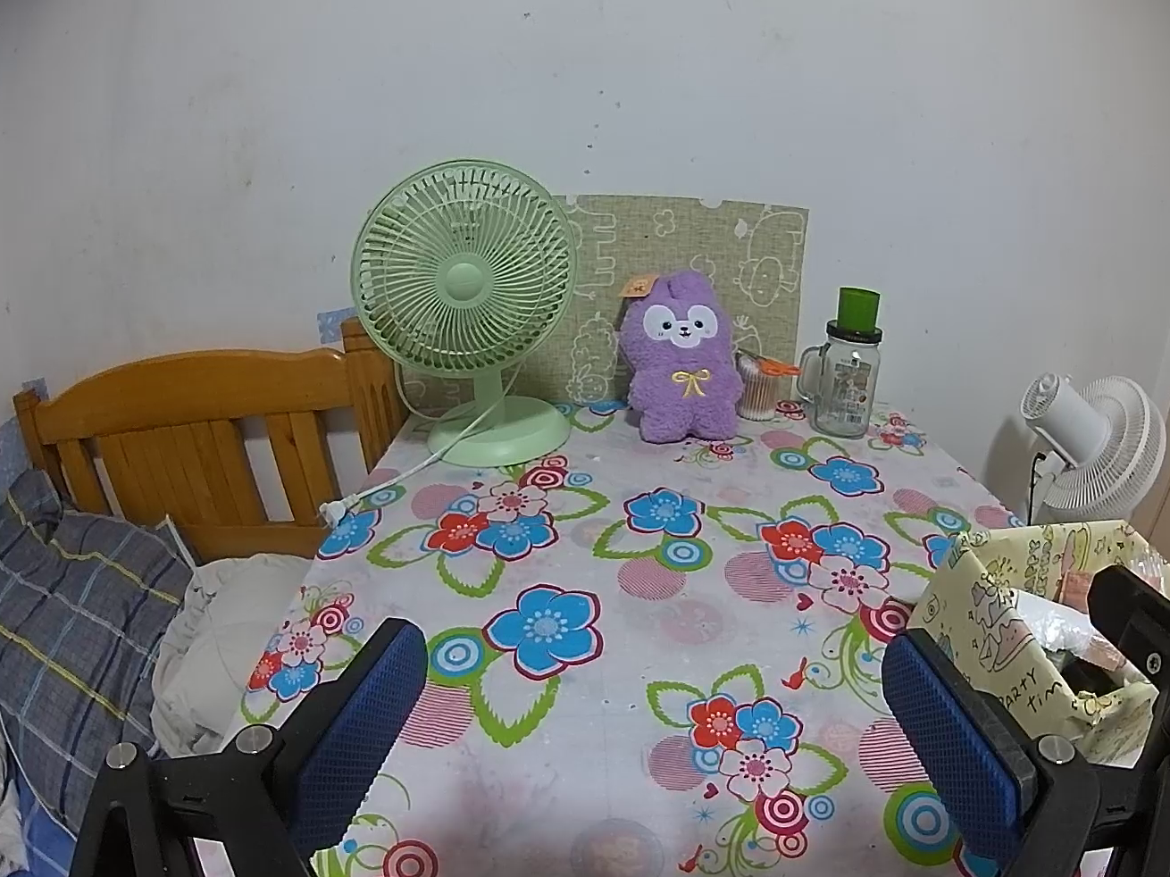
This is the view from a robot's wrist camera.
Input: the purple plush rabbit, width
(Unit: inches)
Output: 4.9
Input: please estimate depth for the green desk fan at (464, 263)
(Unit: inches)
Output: 17.5
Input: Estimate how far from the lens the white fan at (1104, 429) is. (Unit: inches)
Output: 26.9
